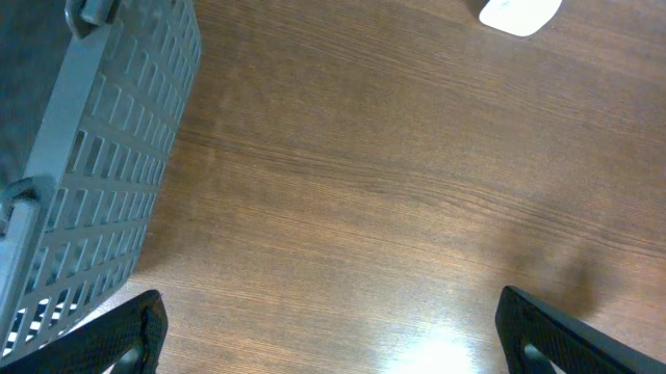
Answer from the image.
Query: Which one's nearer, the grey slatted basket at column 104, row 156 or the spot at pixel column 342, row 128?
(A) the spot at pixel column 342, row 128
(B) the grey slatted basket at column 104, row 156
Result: B
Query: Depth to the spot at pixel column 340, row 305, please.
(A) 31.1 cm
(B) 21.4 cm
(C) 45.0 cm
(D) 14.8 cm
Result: C
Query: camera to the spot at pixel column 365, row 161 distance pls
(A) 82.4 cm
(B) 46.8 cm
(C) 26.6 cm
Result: B
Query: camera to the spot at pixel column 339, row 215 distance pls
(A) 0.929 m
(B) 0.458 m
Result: B
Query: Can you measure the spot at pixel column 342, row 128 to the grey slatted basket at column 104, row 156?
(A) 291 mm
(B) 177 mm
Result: A
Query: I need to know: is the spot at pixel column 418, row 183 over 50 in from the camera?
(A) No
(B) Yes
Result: A
